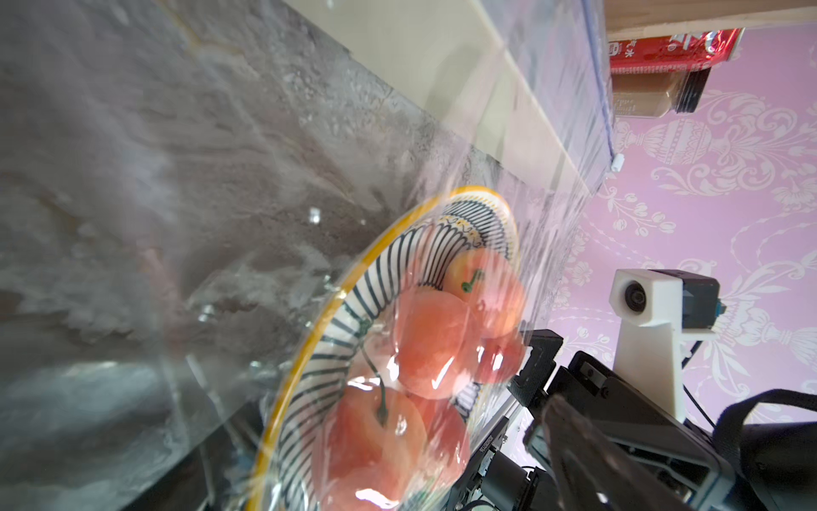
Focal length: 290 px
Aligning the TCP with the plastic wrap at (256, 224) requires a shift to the left.
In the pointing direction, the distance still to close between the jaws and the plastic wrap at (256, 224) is 1.1 in.
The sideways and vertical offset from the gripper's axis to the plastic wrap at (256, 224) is 2.0 in left and 2.1 in up.
